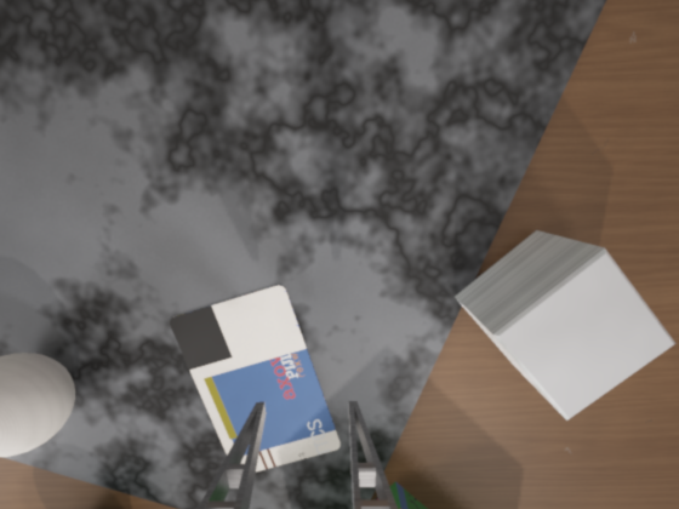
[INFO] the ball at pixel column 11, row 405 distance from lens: 137 millimeters
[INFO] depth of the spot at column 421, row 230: 162 millimeters
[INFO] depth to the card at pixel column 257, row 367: 172 millimeters
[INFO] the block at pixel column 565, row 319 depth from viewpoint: 124 millimeters
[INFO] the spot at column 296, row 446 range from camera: 180 millimeters
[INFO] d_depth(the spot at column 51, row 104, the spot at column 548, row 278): 21 millimeters
